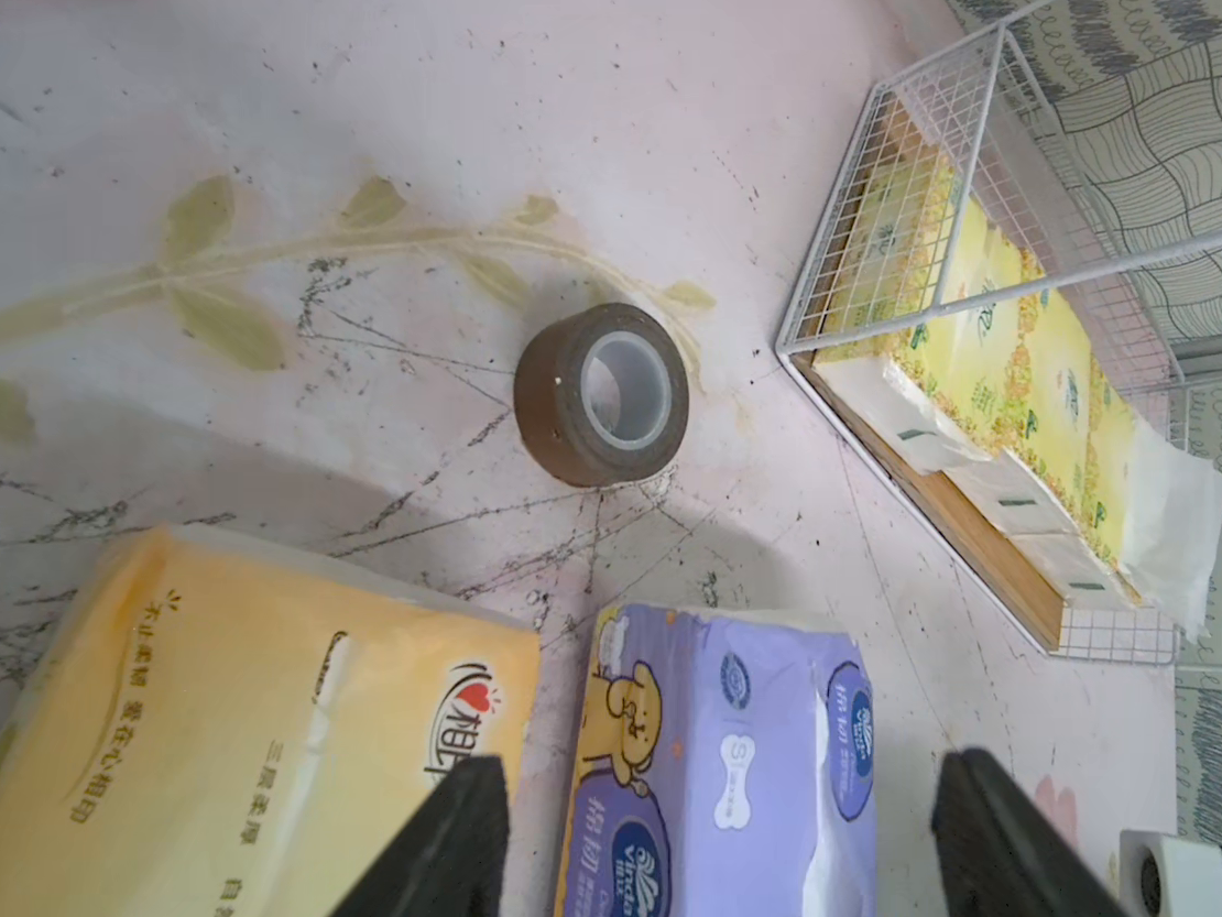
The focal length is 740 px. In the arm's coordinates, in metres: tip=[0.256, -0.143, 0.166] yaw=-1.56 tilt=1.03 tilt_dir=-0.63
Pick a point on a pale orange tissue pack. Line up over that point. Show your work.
Pale orange tissue pack: pixel (255, 702)
Spot straight below the gripper: (398, 720)
Offset right in the picture ≈ -0.029 m
Offset up in the picture ≈ 0.005 m
Picture right, in the arm's axes = (cos(yaw), sin(yaw)) = (cos(-1.56), sin(-1.56)) = (0.011, -1.000)
Picture up, in the arm's axes = (-sin(yaw), cos(yaw)) = (1.000, 0.011)
Move = offset right × picture right + offset up × picture up = -0.029 × (0.011, -1.000) + 0.005 × (1.000, 0.011) = (0.005, 0.029) m
Target = tip + move = (0.256, -0.143) + (0.005, 0.029) = (0.261, -0.114) m
Distance to move = √(0.005² + 0.029²) = 0.029 m
Lined up before moving (within 0.02 m)? 0.029 ≥ 0.02, so no
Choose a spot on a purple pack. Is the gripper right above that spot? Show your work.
Purple pack: pixel (718, 858)
Spot straight below the gripper: (398, 720)
Offset right in the picture ≈ 0.082 m
Offset up in the picture ≈ -0.037 m
Picture right, in the arm's axes = (cos(yaw), sin(yaw)) = (cos(-1.56), sin(-1.56)) = (0.011, -1.000)
Picture up, in the arm's axes = (-sin(yaw), cos(yaw)) = (1.000, 0.011)
Move = offset right × picture right + offset up × picture up = 0.082 × (0.011, -1.000) + (-0.037) × (1.000, 0.011) = (-0.036, -0.082) m
Target = tip + move = (0.256, -0.143) + (-0.036, -0.082) = (0.220, -0.225) m
Distance to move = √((-0.036)² + (-0.082)²) = 0.090 m
Lined up (within 0.02 m)? 0.090 ≥ 0.02, so no
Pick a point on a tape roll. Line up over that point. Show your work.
Tape roll: pixel (600, 368)
Spot straight below the gripper: (398, 720)
Offset right in the picture ≈ 0.062 m
Offset up in the picture ≈ 0.094 m
Picture right, in the arm's axes = (cos(yaw), sin(yaw)) = (cos(-1.56), sin(-1.56)) = (0.011, -1.000)
Picture up, in the arm's axes = (-sin(yaw), cos(yaw)) = (1.000, 0.011)
Move = offset right × picture right + offset up × picture up = 0.062 × (0.011, -1.000) + 0.094 × (1.000, 0.011) = (0.095, -0.061) m
Target = tip + move = (0.256, -0.143) + (0.095, -0.061) = (0.351, -0.204) m
Distance to move = √(0.095² + (-0.061)²) = 0.113 m
Lined up before moving (within 0.02 m)? 0.113 ≥ 0.02, so no
